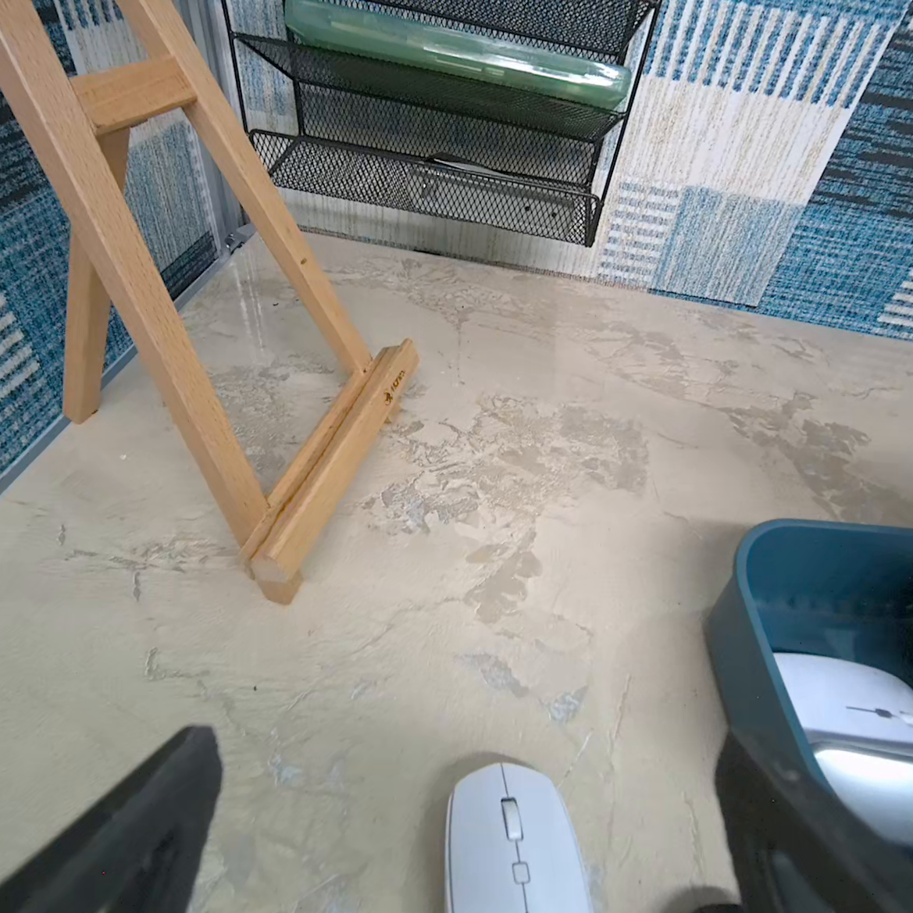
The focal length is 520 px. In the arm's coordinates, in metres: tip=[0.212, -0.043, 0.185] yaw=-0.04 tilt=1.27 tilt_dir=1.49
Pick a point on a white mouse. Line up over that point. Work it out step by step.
White mouse: at (517, 880)
Going straight down, the gripper lands at: (419, 907)
Gap right in the image ≈ 0.036 m
Gap up in the image ≈ 0.004 m
Image right, in the arm's axes = (cos(yaw), sin(yaw)) = (cos(-0.04), sin(-0.04)) = (0.999, -0.040)
Image up, in the arm's axes = (-sin(yaw), cos(yaw)) = (0.040, 0.999)
Move = gap right * image right + gap up * image up = 0.036 * (0.999, -0.040) + 0.004 * (0.040, 0.999) = (0.036, 0.003) m
Goal = tip + move = (0.212, -0.043) + (0.036, 0.003) = (0.248, -0.040) m
Length of the move = sqrt(0.036^2 + 0.003^2) = 0.036 m
Already lined up (within 0.02 m)? 0.036 >= 0.02, so no
